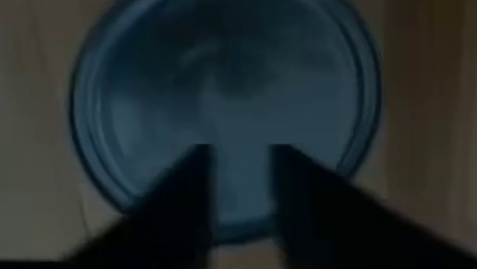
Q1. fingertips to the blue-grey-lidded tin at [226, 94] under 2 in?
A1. Yep

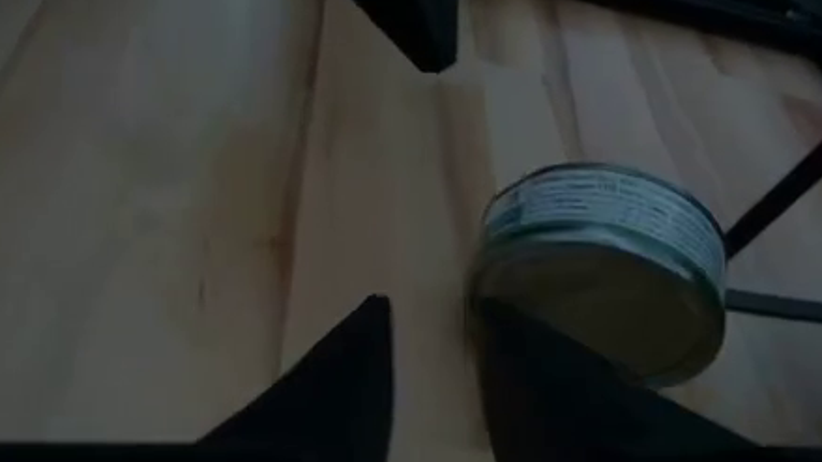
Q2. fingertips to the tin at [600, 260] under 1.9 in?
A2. Nope

